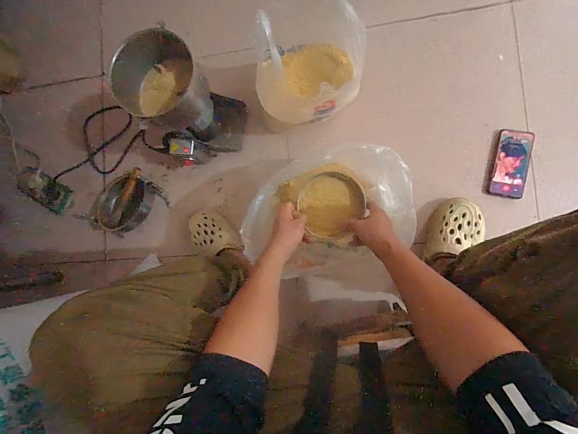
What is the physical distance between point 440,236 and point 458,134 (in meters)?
0.351

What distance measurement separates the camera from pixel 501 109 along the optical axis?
28.34 inches

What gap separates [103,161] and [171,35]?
528mm

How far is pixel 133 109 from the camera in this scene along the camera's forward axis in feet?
1.941

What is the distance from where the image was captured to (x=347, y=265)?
0.699 meters

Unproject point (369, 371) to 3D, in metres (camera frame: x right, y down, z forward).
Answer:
(0.117, 0.225, 0.402)

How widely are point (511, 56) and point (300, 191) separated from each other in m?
0.637

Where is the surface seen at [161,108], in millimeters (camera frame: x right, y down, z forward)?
(-287, -244, 625)

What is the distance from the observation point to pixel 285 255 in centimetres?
50.2

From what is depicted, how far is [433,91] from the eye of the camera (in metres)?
0.813

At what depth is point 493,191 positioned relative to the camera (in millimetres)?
681

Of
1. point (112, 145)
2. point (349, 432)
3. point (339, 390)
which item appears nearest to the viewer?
point (349, 432)

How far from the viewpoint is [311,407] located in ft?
1.138

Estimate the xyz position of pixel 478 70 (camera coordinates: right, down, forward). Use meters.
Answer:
(0.502, -0.389, 0.734)

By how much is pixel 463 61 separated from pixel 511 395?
2.682 ft

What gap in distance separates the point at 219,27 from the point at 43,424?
961 millimetres

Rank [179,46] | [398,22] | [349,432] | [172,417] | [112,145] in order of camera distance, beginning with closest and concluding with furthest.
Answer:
1. [172,417]
2. [349,432]
3. [179,46]
4. [398,22]
5. [112,145]

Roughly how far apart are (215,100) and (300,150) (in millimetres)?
269

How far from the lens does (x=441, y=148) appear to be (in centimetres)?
83.8

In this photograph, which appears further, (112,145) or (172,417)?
(112,145)

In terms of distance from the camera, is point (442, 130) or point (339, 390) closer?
point (339, 390)

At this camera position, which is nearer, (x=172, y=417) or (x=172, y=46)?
(x=172, y=417)

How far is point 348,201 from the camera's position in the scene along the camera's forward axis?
0.603 m
